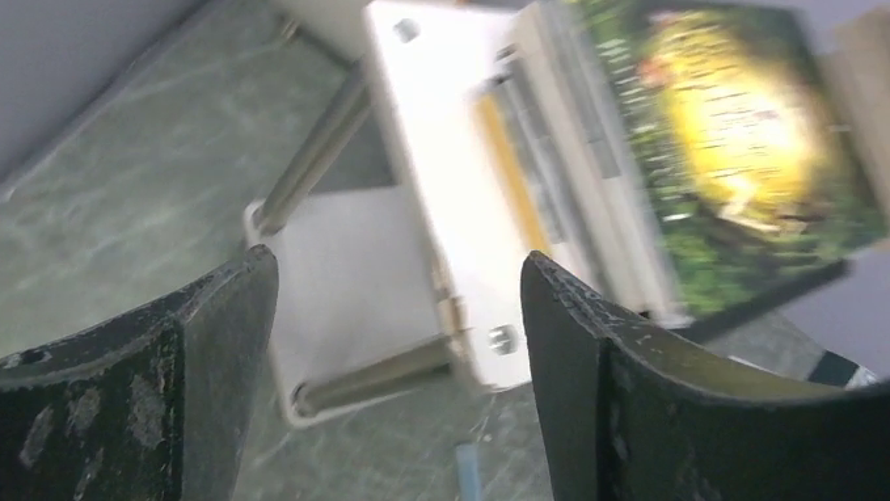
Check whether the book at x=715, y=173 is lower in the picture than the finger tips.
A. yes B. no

B.

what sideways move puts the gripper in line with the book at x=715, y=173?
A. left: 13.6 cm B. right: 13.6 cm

B.

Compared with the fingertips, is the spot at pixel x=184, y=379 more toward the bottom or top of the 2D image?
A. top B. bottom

B.

